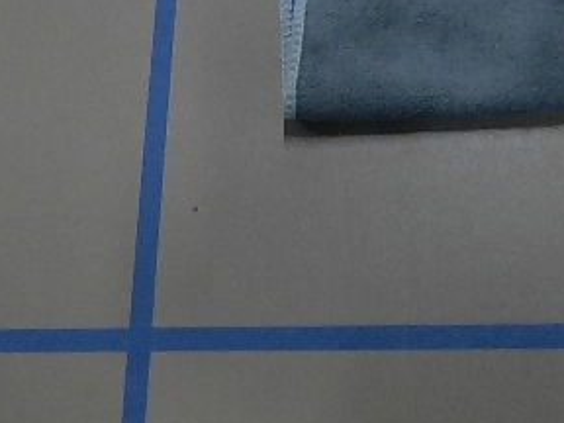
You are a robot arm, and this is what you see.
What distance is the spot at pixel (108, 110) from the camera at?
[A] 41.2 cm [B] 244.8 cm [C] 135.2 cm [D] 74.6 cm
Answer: A
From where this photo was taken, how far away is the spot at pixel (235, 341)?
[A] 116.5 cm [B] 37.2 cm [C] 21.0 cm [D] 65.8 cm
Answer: B
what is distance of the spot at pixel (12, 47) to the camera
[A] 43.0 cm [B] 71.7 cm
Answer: A
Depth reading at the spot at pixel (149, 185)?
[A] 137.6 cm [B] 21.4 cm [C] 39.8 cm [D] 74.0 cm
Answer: C
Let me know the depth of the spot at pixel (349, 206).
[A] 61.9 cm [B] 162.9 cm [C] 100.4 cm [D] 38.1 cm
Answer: D
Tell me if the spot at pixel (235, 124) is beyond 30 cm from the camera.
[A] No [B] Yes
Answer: B
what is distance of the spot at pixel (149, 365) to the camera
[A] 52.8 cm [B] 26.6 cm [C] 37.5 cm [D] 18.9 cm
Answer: C
